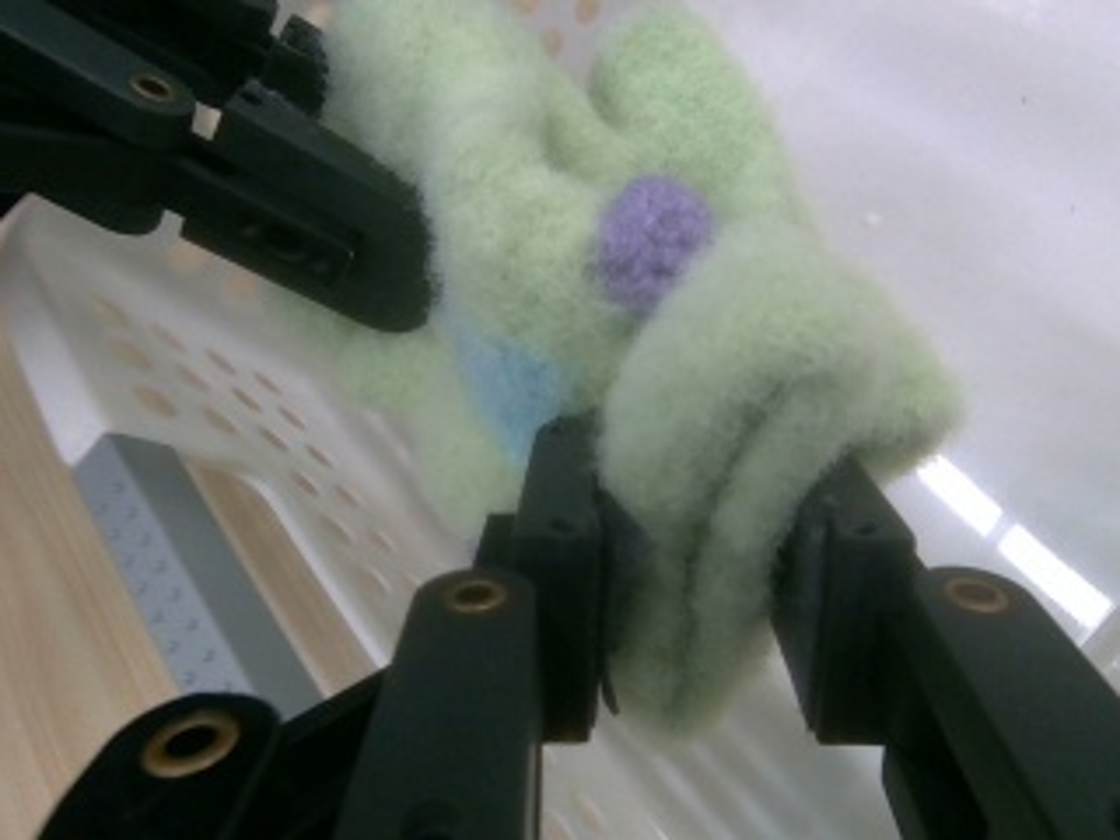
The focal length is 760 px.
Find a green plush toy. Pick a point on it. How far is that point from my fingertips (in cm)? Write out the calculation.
Where the fingertips would meet: pixel (667, 464), depth ≈ 11.2 cm
Green plush toy: pixel (652, 302), depth ≈ 8.5 cm
Ahead = object depth - fingertip depth = 8.5 - 11.2 = -2.7 cm
Right of the fingertips ≈ -0.4 cm
Down from the fingertips ≈ -2.0 cm
Distance = √(ahead² + right² + down²) = √((-2.7)² + (-0.4)² + (-2.0)²) = 3.4 cm
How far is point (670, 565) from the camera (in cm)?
8.3
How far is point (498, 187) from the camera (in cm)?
8.4
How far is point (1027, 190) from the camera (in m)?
0.179
